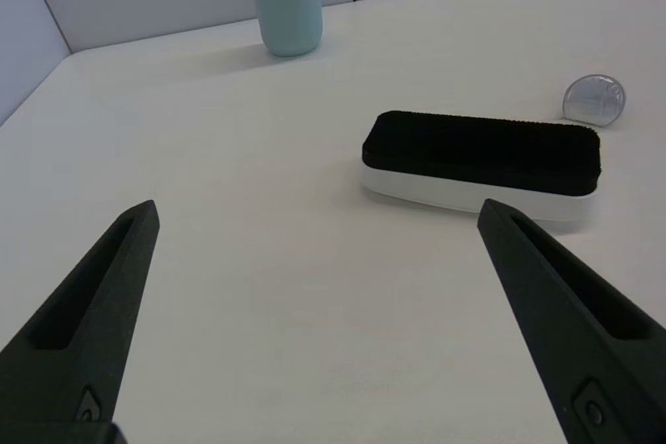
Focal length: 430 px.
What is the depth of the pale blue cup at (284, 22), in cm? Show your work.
Actual size ≈ 6.8 cm
Edge pixels: (258, 22), (322, 22)
Size in pixels = 322 − 258 = 64 px
Depth = focal length × actual size ÷ size in pixels = 430 × 6.8 ÷ 64 = 45.7 cm
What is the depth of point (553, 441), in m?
0.157
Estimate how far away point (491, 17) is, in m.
0.469
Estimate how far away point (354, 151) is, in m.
0.318
